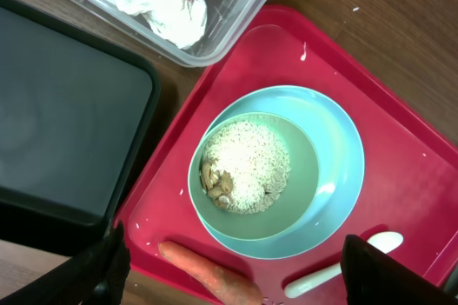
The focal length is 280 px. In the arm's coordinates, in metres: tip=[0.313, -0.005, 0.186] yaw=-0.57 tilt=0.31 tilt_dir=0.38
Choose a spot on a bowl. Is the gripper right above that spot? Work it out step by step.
Bowl: pixel (261, 226)
Spot straight below the gripper: (200, 151)
Error right in the image: about 0.059 m
Error up in the image: about -0.080 m
Image right, in the arm's axes = (cos(yaw), sin(yaw)) = (cos(-0.57), sin(-0.57)) = (0.842, -0.540)
Image up, in the arm's axes = (-sin(yaw), cos(yaw)) = (0.540, 0.842)
Move = error right * image right + error up * image up = 0.059 * (0.842, -0.540) + (-0.080) * (0.540, 0.842) = (0.006, -0.099) m
Goal = tip + move = (0.313, -0.005) + (0.006, -0.099) = (0.319, -0.104) m
Length of the move = sqrt(0.006^2 + (-0.099)^2) = 0.099 m
Lined up (within 0.02 m)? 0.099 >= 0.02, so no
